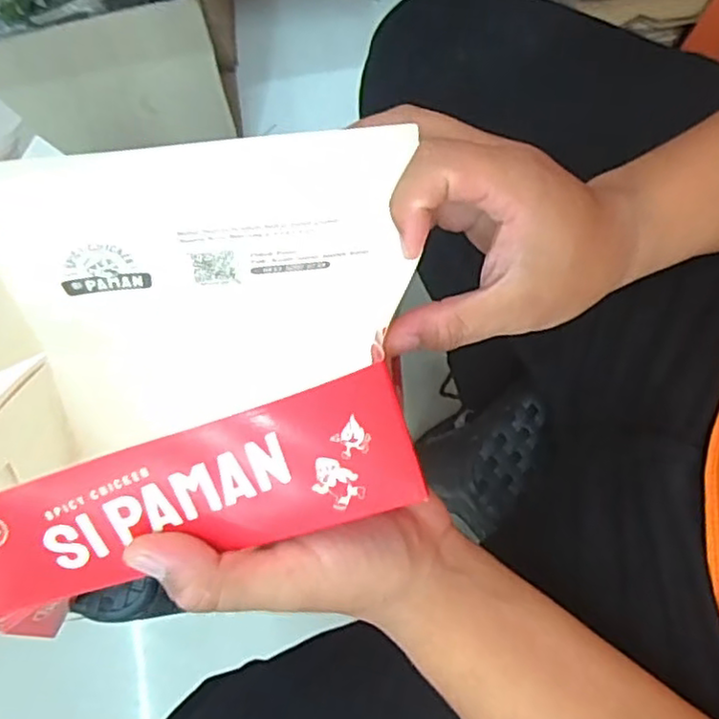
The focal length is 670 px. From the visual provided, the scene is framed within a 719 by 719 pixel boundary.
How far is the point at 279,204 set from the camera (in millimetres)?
281

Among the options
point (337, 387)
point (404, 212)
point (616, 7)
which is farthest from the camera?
point (616, 7)

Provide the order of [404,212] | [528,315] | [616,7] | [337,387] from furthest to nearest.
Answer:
[616,7] > [528,315] > [404,212] > [337,387]

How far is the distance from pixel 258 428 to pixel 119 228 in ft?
0.35

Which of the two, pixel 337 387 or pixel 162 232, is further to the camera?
pixel 162 232

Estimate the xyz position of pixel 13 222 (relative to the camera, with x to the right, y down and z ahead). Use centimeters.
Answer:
(-13.5, -5.4, 26.1)

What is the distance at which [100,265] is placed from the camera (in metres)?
0.29

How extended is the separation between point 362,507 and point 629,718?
143mm

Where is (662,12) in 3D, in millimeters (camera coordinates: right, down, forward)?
(328, -376, 716)

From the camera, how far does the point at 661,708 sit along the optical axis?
28.6cm

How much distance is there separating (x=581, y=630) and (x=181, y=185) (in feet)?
0.85

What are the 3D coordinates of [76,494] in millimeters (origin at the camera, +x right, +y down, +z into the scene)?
(-100, 48, 236)

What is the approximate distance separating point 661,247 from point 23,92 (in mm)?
646

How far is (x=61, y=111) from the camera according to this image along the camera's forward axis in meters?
0.69

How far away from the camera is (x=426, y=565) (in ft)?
0.92

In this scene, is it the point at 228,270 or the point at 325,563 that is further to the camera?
the point at 228,270

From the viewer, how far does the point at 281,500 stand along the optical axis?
0.25m

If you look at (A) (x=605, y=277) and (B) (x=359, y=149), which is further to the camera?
(A) (x=605, y=277)

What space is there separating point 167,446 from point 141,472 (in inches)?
0.60

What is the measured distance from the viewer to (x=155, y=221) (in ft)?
0.91

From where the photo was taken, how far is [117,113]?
0.70m

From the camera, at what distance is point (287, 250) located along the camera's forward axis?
0.30 metres

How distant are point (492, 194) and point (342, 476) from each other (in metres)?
0.13
